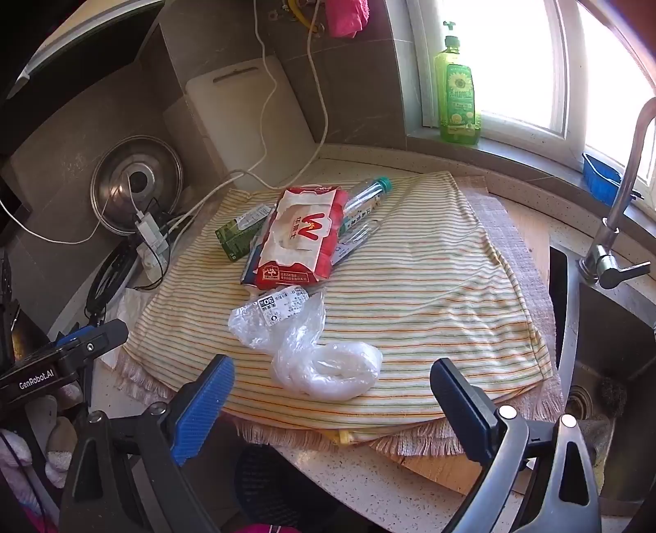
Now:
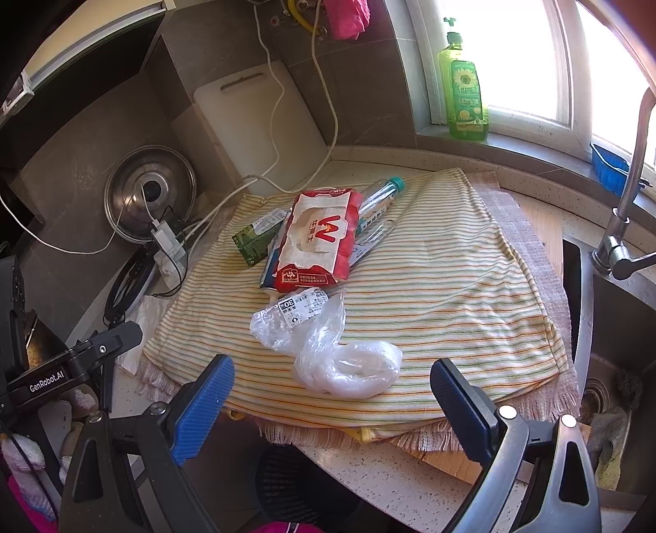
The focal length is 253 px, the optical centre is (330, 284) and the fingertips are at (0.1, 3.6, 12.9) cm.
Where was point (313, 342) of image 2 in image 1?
[291, 341]
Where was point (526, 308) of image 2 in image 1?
[511, 314]
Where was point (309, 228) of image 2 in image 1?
[292, 225]
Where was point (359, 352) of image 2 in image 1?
[338, 353]
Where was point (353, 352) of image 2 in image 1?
[332, 353]
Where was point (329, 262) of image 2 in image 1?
[310, 260]
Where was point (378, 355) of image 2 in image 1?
[358, 357]
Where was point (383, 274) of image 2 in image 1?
[366, 275]
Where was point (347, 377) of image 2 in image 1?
[325, 378]
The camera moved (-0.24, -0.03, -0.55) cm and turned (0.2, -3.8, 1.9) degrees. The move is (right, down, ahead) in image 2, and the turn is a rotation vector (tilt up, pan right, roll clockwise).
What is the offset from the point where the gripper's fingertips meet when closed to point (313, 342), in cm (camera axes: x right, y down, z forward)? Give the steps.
In image 1: (291, 341)
Lens distortion: small
Without the rotation = (291, 341) rotated by (-0.2, 3.8, -1.9) degrees = (310, 342)
Parallax in x = 310 - 313 = -3 px, too small to triangulate
Depth by eye ≈ 23.2 cm
Right of the camera = (x - centre x) * depth / focal length = (313 - 330) * 23.2 / 253 = -1.6 cm
Down from the camera = (y - centre y) * depth / focal length = (342 - 284) * 23.2 / 253 = 5.3 cm
From the fingertips = (right, down, depth) - fingertips = (-1.6, 5.3, 23.2) - (0.1, 3.6, 12.9) = (-1.7, 1.7, 10.3) cm
Between the fingers? no
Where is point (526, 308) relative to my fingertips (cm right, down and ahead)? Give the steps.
In image 1: (511, 314)
Lens distortion: too large to triangulate
Depth by eye ≈ 22.0 cm
Right of the camera ≈ 22.0 cm
Down from the camera ≈ 2.8 cm
From the fingertips = (right, down, depth) - fingertips = (22.0, 2.8, 22.0) - (0.1, 3.6, 12.9) = (21.9, -0.8, 9.1) cm
Between the fingers? no
